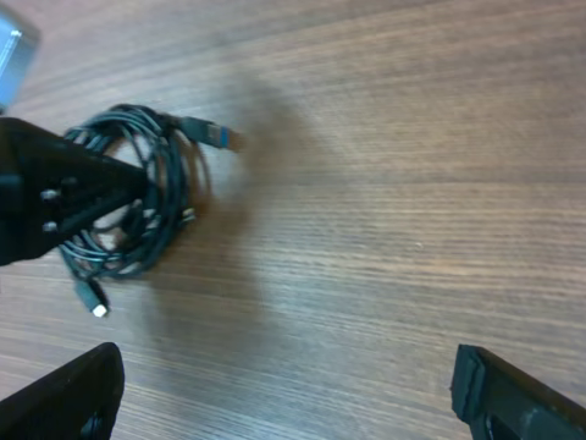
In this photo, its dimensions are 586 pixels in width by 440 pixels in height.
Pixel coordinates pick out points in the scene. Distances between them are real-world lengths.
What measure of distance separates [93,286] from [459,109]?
0.883ft

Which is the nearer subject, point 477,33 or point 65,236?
point 477,33

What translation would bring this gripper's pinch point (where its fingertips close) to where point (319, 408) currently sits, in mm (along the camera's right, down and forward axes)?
(14, 64, 113)

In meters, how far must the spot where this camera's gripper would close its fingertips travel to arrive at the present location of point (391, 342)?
0.116

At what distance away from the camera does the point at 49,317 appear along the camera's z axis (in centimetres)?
30.8

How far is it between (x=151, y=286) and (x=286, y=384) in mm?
115

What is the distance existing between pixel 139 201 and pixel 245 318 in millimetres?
109

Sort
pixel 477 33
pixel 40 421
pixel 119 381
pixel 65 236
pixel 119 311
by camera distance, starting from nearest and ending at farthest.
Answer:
1. pixel 40 421
2. pixel 119 381
3. pixel 477 33
4. pixel 65 236
5. pixel 119 311

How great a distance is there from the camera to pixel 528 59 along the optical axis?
0.623 feet

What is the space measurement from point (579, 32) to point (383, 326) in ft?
0.549

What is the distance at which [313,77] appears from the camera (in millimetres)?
240

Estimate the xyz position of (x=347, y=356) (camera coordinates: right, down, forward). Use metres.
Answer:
(0.028, 0.071, 0.205)

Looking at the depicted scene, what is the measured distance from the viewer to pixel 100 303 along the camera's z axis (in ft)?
0.928

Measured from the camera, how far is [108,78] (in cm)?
32.3

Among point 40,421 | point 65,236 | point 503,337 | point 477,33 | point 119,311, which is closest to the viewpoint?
point 40,421

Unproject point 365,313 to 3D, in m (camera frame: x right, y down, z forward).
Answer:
(0.038, 0.048, 0.205)

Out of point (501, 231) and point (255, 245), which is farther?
point (255, 245)

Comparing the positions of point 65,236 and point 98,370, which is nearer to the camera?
point 98,370

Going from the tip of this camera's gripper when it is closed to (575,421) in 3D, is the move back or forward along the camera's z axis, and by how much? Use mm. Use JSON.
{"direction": "back", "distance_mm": 34}

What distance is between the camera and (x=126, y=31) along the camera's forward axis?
0.322 meters

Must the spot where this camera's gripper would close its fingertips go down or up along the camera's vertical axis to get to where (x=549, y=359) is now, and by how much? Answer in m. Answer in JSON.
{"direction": "down", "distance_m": 0.025}

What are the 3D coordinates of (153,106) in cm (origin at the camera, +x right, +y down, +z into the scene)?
(-10.4, -8.4, 29.5)

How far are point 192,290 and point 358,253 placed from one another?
0.111 meters

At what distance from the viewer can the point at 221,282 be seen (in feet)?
0.803

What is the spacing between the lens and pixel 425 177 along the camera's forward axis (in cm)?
20.2

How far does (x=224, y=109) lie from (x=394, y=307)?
16.7 cm

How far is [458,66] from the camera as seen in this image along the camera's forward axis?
20.4cm
